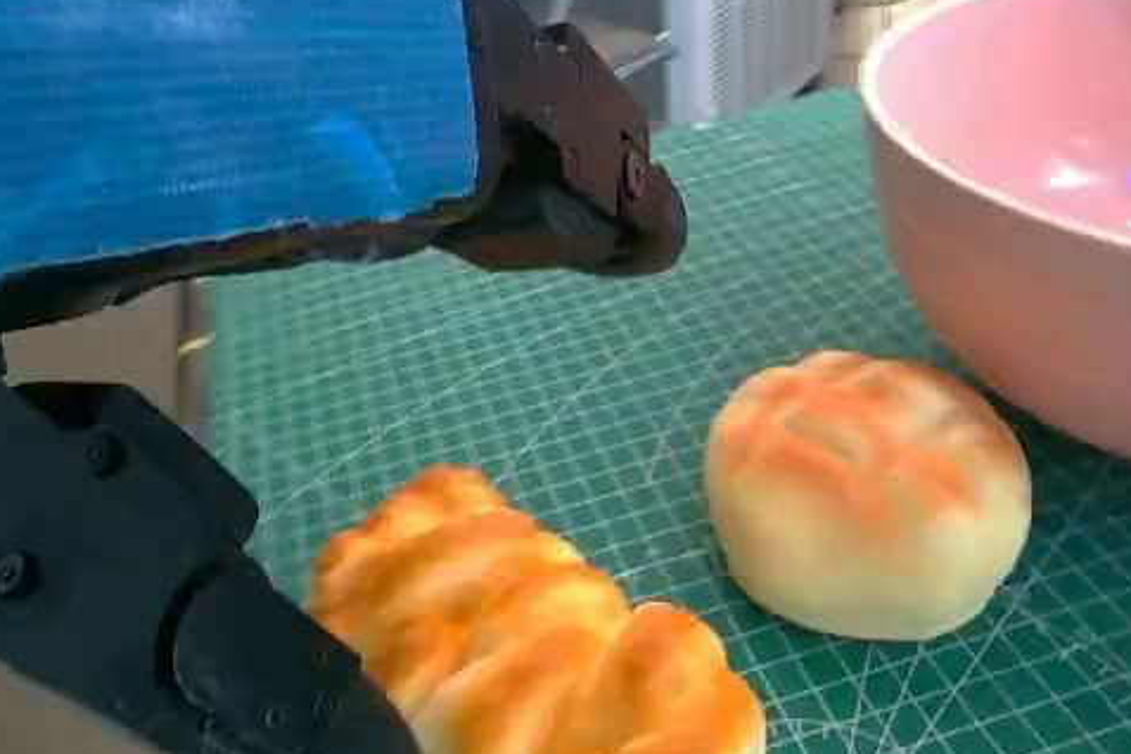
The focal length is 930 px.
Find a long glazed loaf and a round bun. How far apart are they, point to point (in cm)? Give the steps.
Long glazed loaf: pixel (541, 681), depth ≈ 17.2 cm
Round bun: pixel (866, 494), depth ≈ 21.1 cm
Gap in the image plane ≈ 8.2 cm
Depth gap = 21.1 - 17.2 = 3.9 cm
Total distance = √(gap in the image plane² + depth gap²) = √(8.2² + 3.9²) = 9.1 cm
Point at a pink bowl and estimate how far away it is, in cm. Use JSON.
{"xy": [1075, 183], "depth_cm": 31.8}
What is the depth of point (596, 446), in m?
0.296
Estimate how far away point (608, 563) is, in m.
0.258
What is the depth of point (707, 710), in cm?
16.5
